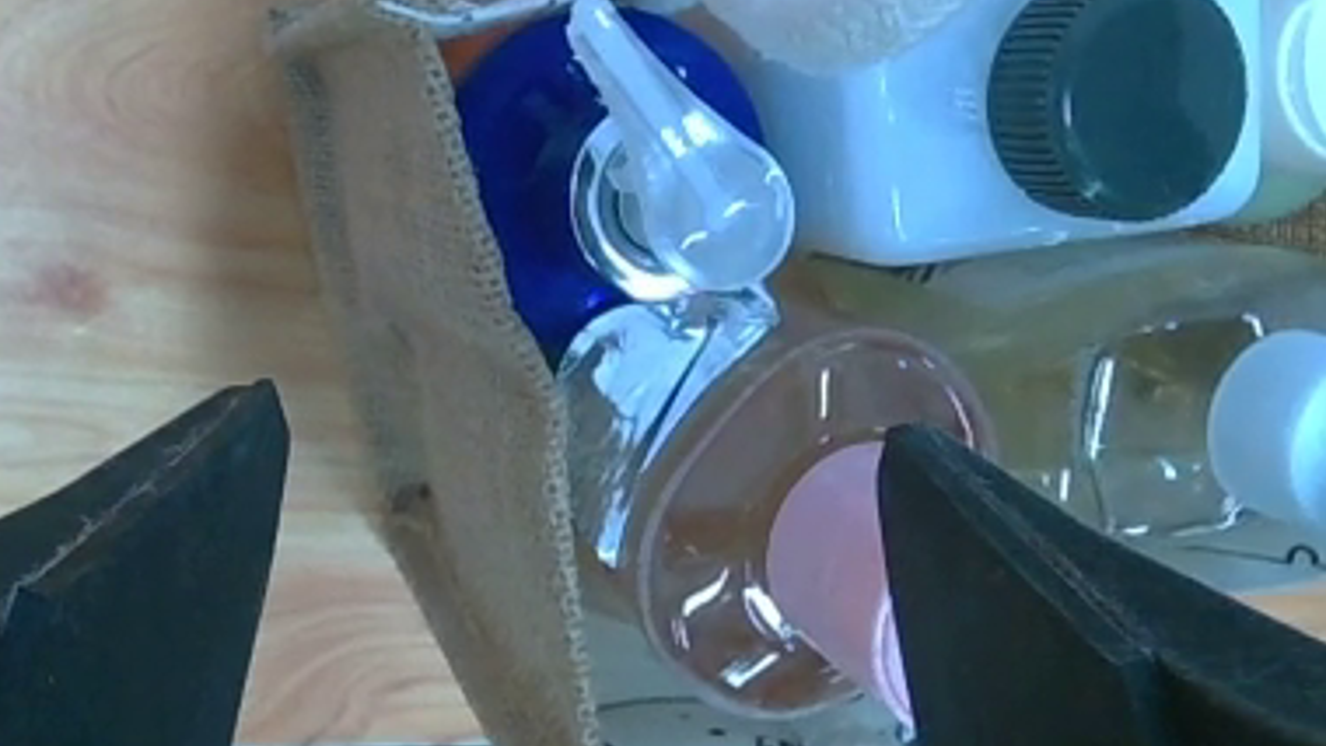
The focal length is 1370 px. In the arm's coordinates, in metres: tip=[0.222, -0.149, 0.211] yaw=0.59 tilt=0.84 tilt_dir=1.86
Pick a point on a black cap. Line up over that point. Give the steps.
Black cap: at (1117, 75)
Spot straight below the gripper: (454, 360)
Gap right in the picture: about 0.082 m
Gap up in the picture: about 0.044 m
Picture right, in the arm's axes = (cos(yaw), sin(yaw)) = (cos(0.59), sin(0.59)) = (0.831, 0.556)
Picture up, in the arm's axes = (-sin(yaw), cos(yaw)) = (-0.556, 0.831)
Move = gap right * picture right + gap up * picture up = 0.082 * (0.831, 0.556) + 0.044 * (-0.556, 0.831) = (0.044, 0.082) m
Target = tip + move = (0.222, -0.149) + (0.044, 0.082) = (0.266, -0.067) m
Distance to move = sqrt(0.044^2 + 0.082^2) = 0.093 m
Already lined up (within 0.02 m)? 0.093 >= 0.02, so no
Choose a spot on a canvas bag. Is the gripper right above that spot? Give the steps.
Canvas bag: at (589, 730)
Spot straight below the gripper: (454, 360)
Gap right in the picture: about 0.017 m
Gap up in the picture: about -0.054 m
Picture right, in the arm's axes = (cos(yaw), sin(yaw)) = (cos(0.59), sin(0.59)) = (0.831, 0.556)
Picture up, in the arm's axes = (-sin(yaw), cos(yaw)) = (-0.556, 0.831)
Move = gap right * picture right + gap up * picture up = 0.017 * (0.831, 0.556) + (-0.054) * (-0.556, 0.831) = (0.044, -0.035) m
Target = tip + move = (0.222, -0.149) + (0.044, -0.035) = (0.266, -0.184) m
Distance to move = sqrt(0.044^2 + (-0.035)^2) = 0.056 m
Lined up (within 0.02 m)? 0.056 >= 0.02, so no
